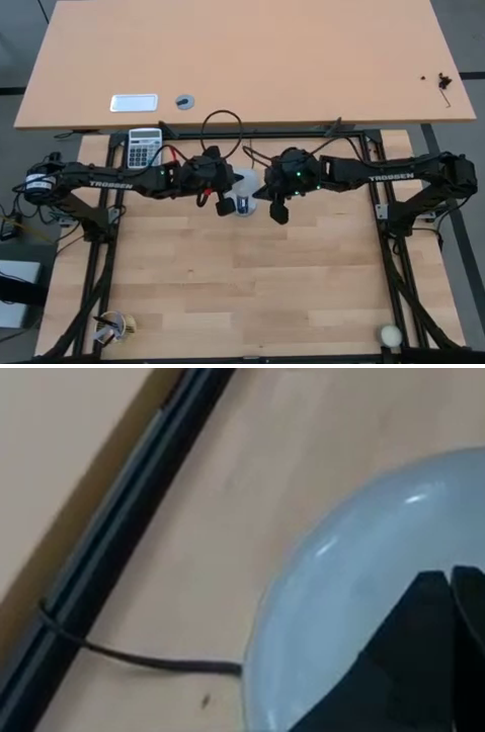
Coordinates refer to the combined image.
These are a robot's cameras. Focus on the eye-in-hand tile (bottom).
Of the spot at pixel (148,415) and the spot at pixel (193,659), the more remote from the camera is the spot at pixel (148,415).
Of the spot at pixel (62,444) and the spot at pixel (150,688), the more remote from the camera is the spot at pixel (62,444).
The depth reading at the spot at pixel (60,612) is 0.37 meters.
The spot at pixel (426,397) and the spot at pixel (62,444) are 0.23 meters apart.
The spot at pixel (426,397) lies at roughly 0.35 meters from the camera.
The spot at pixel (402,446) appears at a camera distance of 0.34 meters.
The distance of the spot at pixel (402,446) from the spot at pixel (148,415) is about 0.17 meters.
